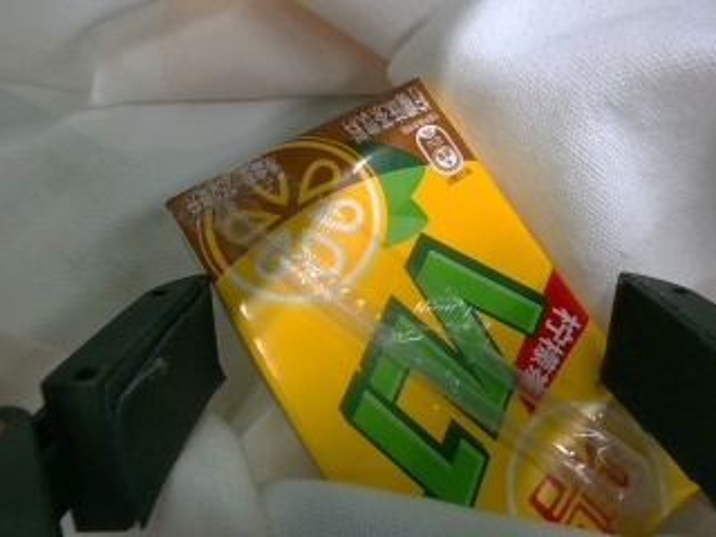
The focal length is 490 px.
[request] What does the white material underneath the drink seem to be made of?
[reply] Woven fabric
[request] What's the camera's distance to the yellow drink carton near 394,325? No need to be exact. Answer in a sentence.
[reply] As far as I can tell, the yellow drink carton near 394,325 is 10 cm from the camera.
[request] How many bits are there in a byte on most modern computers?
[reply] Eight bits
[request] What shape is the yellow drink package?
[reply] It is a rectangular box with straight edges.
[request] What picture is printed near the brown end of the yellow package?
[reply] There is a round citrus slice with green leaves beside it.
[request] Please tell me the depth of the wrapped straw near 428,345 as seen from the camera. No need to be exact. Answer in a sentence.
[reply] The depth at the wrapped straw near 428,345 is 10 cm.
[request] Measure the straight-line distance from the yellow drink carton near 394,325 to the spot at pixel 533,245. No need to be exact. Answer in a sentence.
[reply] The estimated distance from the spot at pixel 533,245 to the yellow drink carton near 394,325 is 4 cm.
